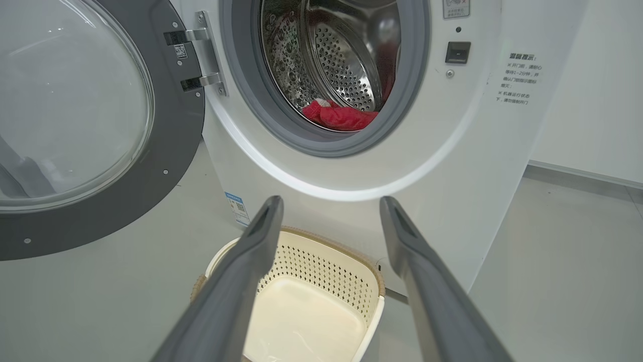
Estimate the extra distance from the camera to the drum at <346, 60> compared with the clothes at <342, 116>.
My estimate is 9.0 in.
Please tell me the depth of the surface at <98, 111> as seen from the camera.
It's 12.4 in away.
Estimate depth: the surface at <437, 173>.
It's about 12.4 in away.
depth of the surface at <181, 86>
It's 15.4 in away.
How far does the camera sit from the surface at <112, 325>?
About 19.7 in from the camera.
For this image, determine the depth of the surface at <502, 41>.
Its depth is about 8.5 in.
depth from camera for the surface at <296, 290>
The surface at <296, 290> sits about 21.4 in away.
